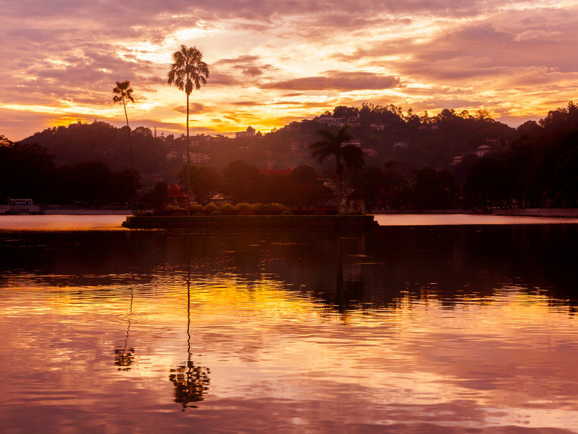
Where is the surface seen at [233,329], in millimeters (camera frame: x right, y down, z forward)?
(-964, 1940, 11456)

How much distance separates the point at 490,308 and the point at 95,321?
7.97 meters

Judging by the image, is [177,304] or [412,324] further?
[177,304]

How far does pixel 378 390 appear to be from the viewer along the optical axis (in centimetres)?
753

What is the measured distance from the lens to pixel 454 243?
38.0 m

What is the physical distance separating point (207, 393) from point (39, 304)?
328 inches

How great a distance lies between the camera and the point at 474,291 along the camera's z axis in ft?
55.3

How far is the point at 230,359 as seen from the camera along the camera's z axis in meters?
9.14

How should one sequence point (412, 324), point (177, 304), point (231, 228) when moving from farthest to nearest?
point (231, 228)
point (177, 304)
point (412, 324)

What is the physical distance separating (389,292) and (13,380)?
406 inches

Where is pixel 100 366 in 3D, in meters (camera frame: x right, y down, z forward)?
(-2.48, 1.96, 8.71)

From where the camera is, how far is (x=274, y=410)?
676cm

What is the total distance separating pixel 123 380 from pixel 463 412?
3.95 m

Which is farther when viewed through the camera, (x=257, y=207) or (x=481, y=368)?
(x=257, y=207)

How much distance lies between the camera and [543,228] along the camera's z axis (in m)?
61.7

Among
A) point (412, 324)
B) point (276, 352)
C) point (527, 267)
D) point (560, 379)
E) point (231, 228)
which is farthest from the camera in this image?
point (231, 228)

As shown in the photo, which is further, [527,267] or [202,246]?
[202,246]

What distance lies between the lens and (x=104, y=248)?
34355 millimetres

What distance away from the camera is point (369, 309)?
13790mm

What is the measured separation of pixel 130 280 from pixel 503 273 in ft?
38.4

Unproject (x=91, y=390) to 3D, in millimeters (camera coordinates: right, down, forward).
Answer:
(-2242, 1976, 7550)

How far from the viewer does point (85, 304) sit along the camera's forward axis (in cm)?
1452

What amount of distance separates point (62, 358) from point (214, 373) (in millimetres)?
2362
